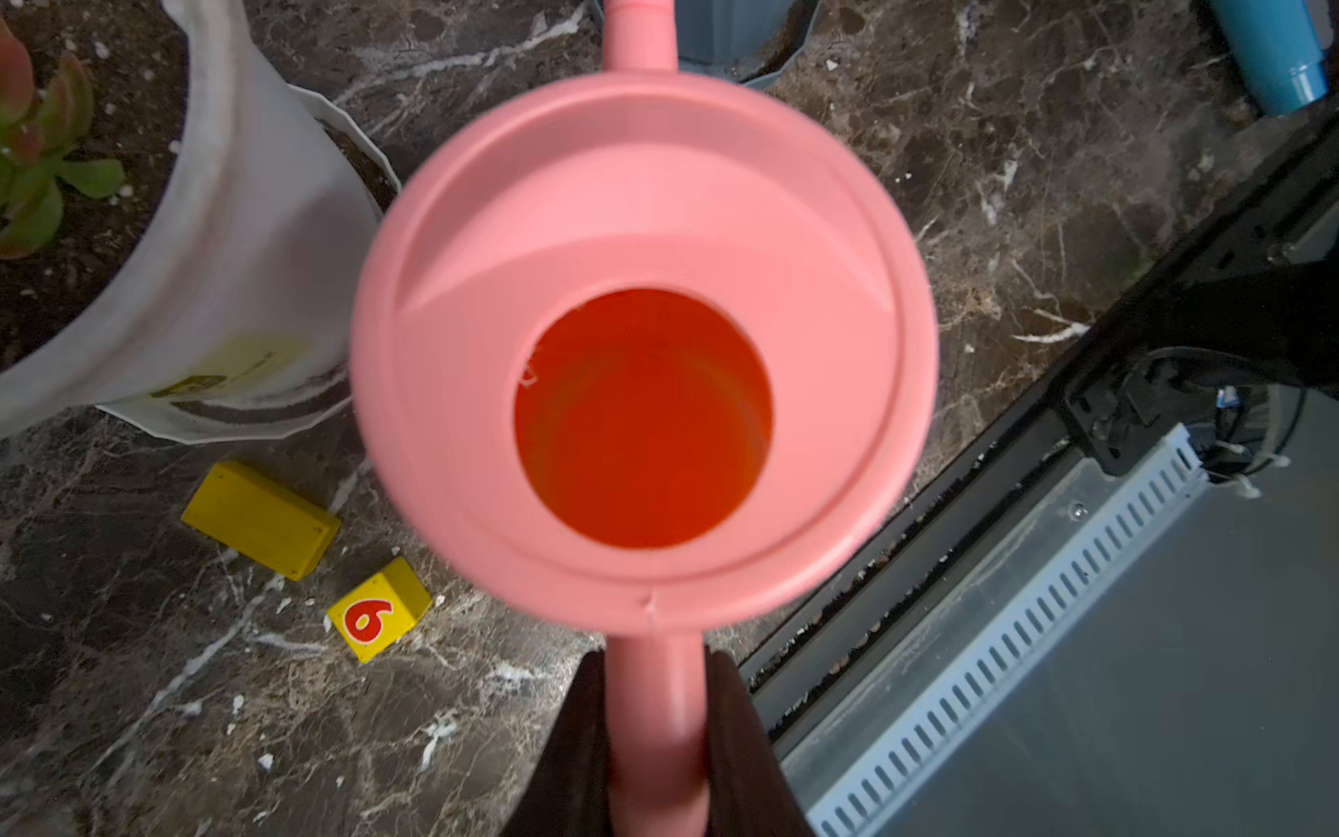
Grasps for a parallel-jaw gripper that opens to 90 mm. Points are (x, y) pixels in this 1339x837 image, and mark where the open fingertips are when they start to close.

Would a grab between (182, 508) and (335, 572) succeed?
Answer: Yes

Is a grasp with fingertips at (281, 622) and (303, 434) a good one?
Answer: No

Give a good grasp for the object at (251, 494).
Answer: [[197, 471], [343, 564]]

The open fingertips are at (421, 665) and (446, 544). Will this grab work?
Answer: No

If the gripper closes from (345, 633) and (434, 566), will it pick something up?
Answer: Yes

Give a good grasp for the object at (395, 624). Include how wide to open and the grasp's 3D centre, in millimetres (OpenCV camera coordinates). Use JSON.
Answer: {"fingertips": [[318, 633], [459, 562]], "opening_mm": 73, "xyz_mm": [-135, 90, 237]}

